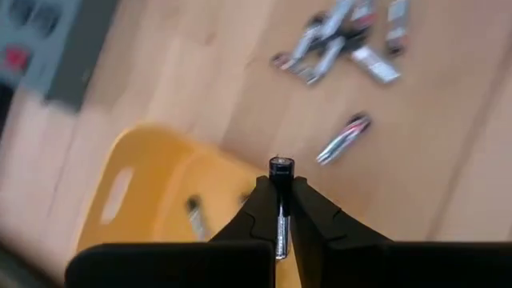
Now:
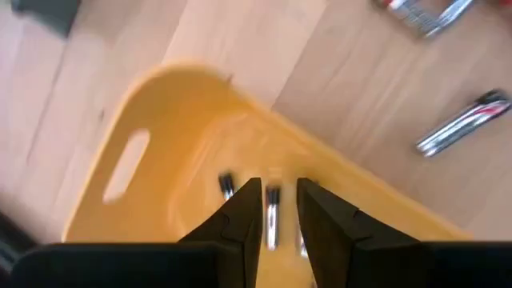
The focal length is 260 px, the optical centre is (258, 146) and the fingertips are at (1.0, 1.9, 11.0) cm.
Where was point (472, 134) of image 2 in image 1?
[353, 145]
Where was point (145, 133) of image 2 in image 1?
[128, 169]
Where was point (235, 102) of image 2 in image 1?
[186, 147]
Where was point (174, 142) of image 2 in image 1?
[151, 177]
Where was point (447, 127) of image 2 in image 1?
[334, 142]
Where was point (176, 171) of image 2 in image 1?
[156, 200]
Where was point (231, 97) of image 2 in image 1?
[183, 144]
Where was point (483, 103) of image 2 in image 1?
[352, 122]
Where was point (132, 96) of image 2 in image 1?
[116, 146]
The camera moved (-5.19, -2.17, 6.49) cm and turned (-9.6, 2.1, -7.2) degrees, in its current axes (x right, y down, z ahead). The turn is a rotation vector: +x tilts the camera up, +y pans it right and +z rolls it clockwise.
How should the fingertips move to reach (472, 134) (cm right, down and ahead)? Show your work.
Match in image 1: (353, 145)
Lens distortion: small
Corrected for the turn = (353, 145) rotated by (9.6, -2.1, 7.2) degrees = (345, 113)
Parallax in x = 345 - 472 = -127 px
Pixels from centre = 345 - 258 = 87 px
Depth = (focal length * move right - pixels from centre * move ahead) / parallax = (260 * (-5.19) - 87 * 6.49) / (-127) = (-1349.4 - 564.63) / (-127) = -1914.03 / (-127) = 15.1 cm
Right of the camera ≈ 12.6 cm
Down from the camera ≈ -0.7 cm
Offset = (right, down, depth) - fingertips = (12.6, -0.7, 15.1) - (1.0, 1.9, 11.0) = (11.6, -2.6, 4.1) cm
If I closed now, would that point be between the fingertips? no
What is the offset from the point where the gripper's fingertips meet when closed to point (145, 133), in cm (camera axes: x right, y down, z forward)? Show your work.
Match in image 1: (128, 169)
Lens distortion: small
Corrected for the turn = (128, 169) rotated by (9.6, -2.1, 7.2) degrees = (116, 108)
Parallax in x = 116 - 145 = -29 px
Pixels from centre = 116 - 258 = -142 px
Depth = (focal length * move right - pixels from centre * move ahead) / parallax = (260 * (-5.19) - (-142) * 6.49) / (-29) = (-1349.4 - (-921.58)) / (-29) = -427.82 / (-29) = 14.8 cm
Right of the camera = (x - centre x) * depth / focal length = (145 - 258) * 14.8 / 260 = -6.4 cm
Down from the camera = (y - centre y) * depth / focal length = (133 - 146) * 14.8 / 260 = -0.7 cm
Offset = (right, down, depth) - fingertips = (-6.4, -0.7, 14.8) - (1.0, 1.9, 11.0) = (-7.4, -2.6, 3.8) cm
If I closed now, would that point be between the fingertips? no
